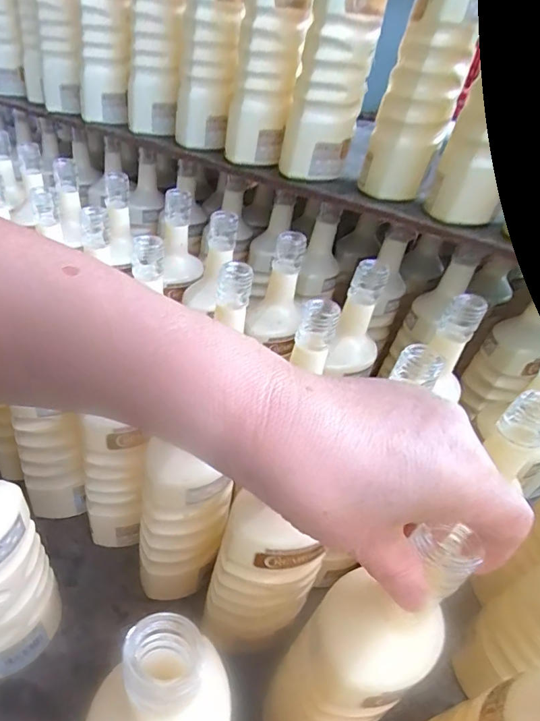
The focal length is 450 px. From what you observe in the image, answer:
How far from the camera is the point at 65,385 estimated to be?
0.181 meters

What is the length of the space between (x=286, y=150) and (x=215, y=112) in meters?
0.120

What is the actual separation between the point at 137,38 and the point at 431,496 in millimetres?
737

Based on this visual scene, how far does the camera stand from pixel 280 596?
1.045 feet

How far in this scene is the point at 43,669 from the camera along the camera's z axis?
306 millimetres

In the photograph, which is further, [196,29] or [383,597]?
[196,29]

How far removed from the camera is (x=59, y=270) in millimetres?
180

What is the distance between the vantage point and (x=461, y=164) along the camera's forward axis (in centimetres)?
55.0

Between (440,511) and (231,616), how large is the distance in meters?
0.248

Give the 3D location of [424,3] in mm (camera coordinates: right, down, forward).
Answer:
(130, -302, 569)

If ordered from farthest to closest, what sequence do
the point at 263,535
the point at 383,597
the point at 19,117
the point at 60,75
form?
the point at 19,117 → the point at 60,75 → the point at 263,535 → the point at 383,597

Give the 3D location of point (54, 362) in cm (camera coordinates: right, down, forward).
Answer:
(-8.8, 0.4, 17.8)

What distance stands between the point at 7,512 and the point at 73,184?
516 millimetres

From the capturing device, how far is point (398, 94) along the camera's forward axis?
59.2cm

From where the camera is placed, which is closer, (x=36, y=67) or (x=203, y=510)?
(x=203, y=510)

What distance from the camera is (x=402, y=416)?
18.4 centimetres

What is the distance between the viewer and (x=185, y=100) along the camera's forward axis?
2.346ft

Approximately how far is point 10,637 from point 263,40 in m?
0.670

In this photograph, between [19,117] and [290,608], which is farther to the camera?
[19,117]

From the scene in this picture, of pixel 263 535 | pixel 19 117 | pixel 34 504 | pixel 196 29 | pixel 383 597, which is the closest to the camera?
pixel 383 597

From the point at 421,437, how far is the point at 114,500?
32.2 cm

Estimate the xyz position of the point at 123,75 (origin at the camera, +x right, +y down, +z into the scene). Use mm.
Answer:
(-219, -365, 747)

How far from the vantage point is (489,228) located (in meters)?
0.590
